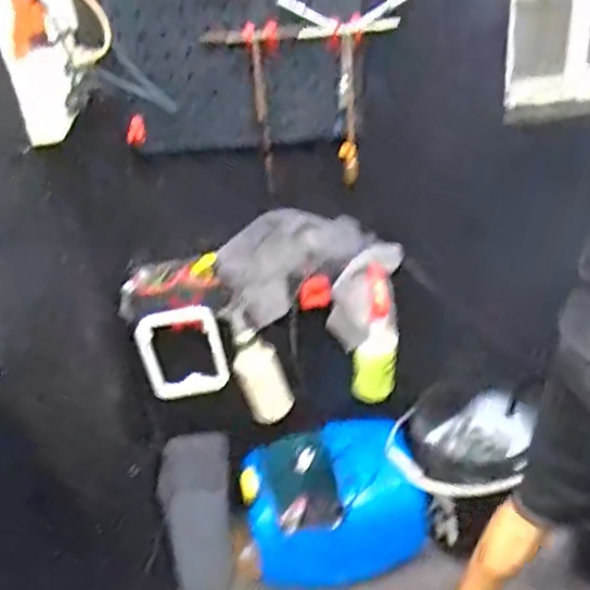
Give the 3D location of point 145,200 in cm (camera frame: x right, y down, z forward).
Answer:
(-30.2, -19.2, 138.1)

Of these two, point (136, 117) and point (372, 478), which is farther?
point (372, 478)

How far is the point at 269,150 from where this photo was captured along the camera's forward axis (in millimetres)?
1371

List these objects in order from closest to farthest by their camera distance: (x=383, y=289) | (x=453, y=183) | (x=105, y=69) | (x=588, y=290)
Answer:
(x=588, y=290), (x=105, y=69), (x=383, y=289), (x=453, y=183)

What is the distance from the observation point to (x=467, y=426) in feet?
5.762

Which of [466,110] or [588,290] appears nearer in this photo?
[588,290]

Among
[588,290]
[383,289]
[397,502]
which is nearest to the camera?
[588,290]

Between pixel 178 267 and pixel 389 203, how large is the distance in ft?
1.566

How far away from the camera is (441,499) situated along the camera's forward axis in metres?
1.653

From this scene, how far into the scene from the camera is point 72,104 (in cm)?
116.2

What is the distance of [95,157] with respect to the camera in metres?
1.301

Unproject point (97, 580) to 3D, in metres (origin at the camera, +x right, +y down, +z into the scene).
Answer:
(-0.465, 0.671, 1.632)

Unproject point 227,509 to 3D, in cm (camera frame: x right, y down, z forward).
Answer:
(-16.9, 53.5, 172.1)

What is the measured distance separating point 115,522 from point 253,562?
1.237 feet

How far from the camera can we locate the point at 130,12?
1.212m

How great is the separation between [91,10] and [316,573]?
1343 millimetres

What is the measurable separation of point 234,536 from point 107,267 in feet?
2.569

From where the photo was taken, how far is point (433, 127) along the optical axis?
142.0cm

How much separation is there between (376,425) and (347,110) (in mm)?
814

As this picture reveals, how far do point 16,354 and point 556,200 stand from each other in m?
1.208

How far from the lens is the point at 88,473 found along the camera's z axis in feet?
5.041

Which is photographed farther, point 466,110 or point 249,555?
point 249,555

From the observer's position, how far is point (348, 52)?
4.115 ft
